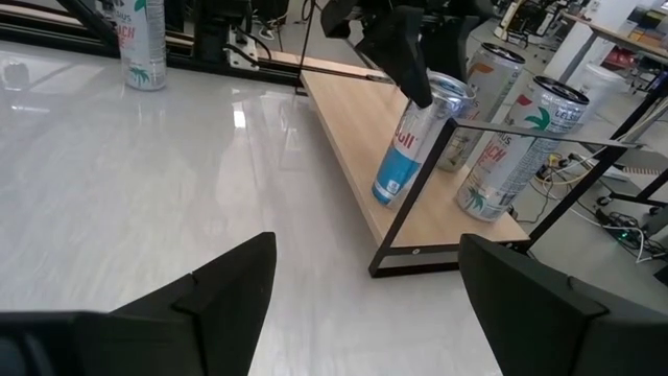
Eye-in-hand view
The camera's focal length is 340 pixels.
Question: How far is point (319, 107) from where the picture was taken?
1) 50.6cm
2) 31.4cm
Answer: 1)

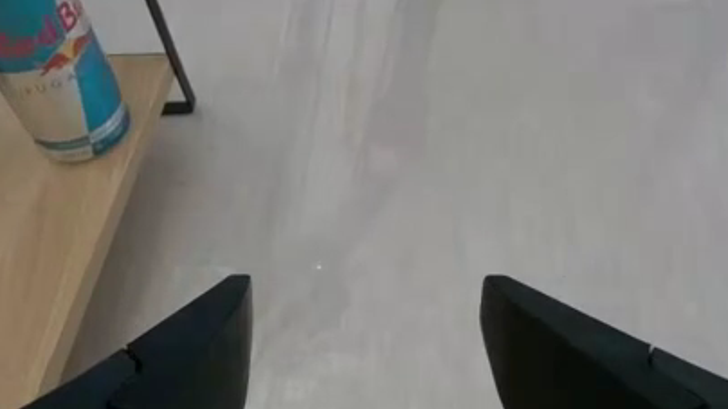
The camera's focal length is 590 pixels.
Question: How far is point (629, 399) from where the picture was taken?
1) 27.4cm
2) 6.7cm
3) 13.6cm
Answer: 2)

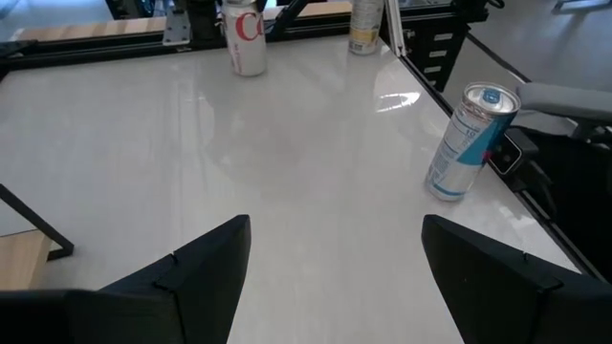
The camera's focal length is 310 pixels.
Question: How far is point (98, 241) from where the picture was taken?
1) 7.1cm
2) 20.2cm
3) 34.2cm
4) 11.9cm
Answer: 3)

